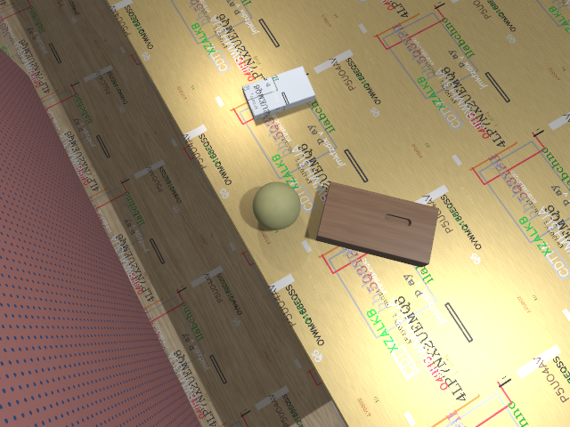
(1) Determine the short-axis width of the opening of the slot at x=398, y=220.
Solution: About 1cm
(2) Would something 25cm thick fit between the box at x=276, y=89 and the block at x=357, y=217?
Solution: No
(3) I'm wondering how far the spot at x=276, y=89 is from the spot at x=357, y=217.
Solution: About 24cm
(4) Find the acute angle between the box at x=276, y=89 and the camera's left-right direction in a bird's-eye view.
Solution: About 21 deg
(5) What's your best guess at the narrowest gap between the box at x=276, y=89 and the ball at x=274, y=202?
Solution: About 12cm
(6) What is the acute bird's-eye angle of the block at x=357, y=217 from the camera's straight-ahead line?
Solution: About 77 deg
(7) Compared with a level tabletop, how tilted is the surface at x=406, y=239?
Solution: About 0 deg
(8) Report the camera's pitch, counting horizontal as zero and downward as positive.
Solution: About 75 deg
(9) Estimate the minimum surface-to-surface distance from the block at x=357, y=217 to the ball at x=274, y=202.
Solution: About 3cm
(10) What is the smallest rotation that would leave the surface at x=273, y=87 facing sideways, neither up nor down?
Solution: About 90 deg
